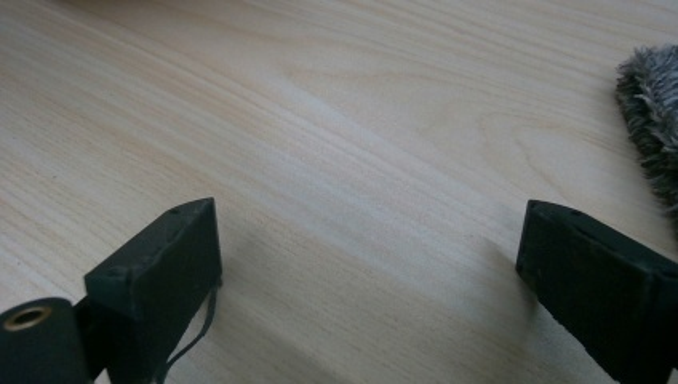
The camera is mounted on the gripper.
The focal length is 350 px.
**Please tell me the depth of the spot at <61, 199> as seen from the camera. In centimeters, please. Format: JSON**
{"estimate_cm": 11.1}

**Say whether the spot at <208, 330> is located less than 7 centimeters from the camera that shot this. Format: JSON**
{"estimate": false}

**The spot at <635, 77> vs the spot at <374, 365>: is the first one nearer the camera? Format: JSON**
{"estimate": false}

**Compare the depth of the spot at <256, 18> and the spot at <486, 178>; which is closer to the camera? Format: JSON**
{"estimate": "spot at <486, 178>"}

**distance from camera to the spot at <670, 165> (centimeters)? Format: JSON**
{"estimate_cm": 11.0}

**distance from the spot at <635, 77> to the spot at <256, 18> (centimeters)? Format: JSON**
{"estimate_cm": 14.9}

